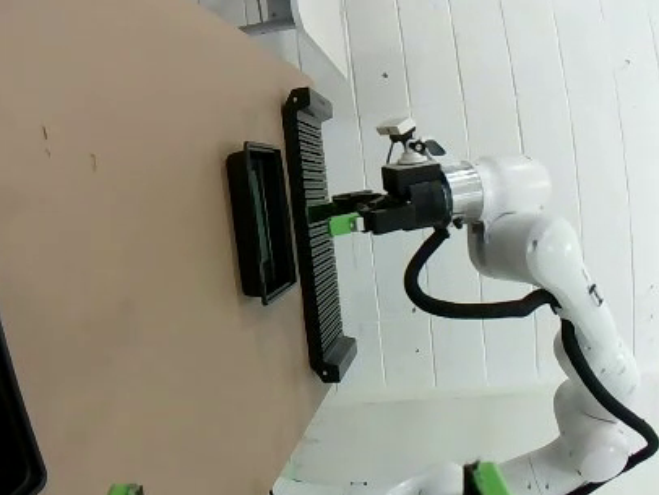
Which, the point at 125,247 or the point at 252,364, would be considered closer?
the point at 125,247

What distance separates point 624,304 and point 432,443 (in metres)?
0.88

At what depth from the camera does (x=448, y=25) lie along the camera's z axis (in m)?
1.98

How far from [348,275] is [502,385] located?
2.287 feet

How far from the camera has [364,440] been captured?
2136mm

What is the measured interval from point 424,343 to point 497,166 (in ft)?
4.59

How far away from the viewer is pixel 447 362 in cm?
207.7

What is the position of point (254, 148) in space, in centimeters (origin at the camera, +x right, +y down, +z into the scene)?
(-8.6, -11.5, 66.7)

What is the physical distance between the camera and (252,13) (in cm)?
213.4

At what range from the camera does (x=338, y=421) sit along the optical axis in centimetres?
216.0

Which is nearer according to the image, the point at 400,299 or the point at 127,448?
the point at 127,448

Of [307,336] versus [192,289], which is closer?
[192,289]

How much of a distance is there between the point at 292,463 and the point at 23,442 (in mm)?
2084

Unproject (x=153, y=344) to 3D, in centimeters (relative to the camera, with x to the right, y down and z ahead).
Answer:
(-14.3, 7.7, 45.6)

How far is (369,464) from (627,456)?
4.873ft

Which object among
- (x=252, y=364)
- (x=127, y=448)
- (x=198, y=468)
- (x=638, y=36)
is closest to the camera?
(x=127, y=448)

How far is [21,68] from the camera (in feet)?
1.05

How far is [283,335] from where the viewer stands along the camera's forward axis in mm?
802

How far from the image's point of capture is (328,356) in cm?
95.4

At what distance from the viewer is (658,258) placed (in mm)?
1898

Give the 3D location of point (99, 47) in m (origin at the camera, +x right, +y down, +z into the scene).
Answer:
(-0.173, -0.155, 0.409)

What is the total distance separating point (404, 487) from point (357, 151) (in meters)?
1.32

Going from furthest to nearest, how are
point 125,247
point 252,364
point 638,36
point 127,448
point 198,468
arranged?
point 638,36
point 252,364
point 198,468
point 125,247
point 127,448
